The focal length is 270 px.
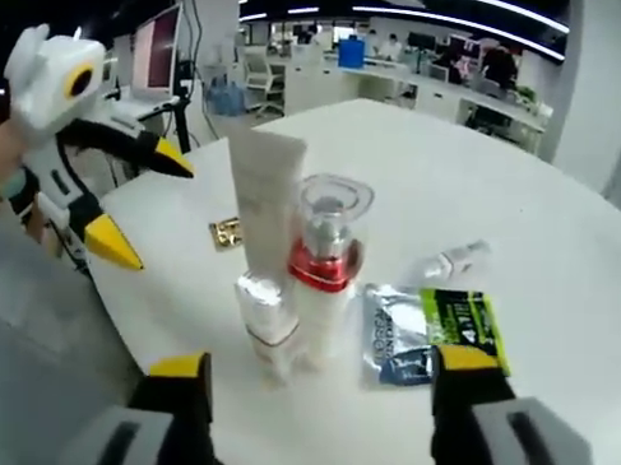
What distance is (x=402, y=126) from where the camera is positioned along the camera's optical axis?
0.76 m

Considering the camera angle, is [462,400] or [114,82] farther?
[114,82]

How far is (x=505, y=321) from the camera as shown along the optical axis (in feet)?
0.78

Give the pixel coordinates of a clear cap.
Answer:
(267, 322)

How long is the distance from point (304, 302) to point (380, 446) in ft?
0.47

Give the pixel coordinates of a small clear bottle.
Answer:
[457, 260]

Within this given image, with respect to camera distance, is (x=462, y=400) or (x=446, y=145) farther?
(x=446, y=145)

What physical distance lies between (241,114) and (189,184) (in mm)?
3186

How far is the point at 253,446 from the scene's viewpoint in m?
0.16

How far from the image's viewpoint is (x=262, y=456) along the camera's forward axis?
15.1 cm

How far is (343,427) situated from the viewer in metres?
0.17

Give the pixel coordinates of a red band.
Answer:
(321, 270)

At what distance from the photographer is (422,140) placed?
672 mm

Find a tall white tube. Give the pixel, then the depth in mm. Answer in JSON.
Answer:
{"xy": [267, 189], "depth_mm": 148}

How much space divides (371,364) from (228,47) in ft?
13.56

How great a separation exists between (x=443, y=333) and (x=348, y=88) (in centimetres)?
279.0

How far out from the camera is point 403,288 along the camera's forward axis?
0.922 ft

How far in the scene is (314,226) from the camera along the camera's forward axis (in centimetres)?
12.9

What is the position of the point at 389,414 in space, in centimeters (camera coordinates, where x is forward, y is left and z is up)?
(17.8, -6.4, -15.2)

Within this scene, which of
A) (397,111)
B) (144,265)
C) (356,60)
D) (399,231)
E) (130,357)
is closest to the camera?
(130,357)

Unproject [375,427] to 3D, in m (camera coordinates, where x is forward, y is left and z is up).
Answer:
(0.170, -0.051, -0.158)
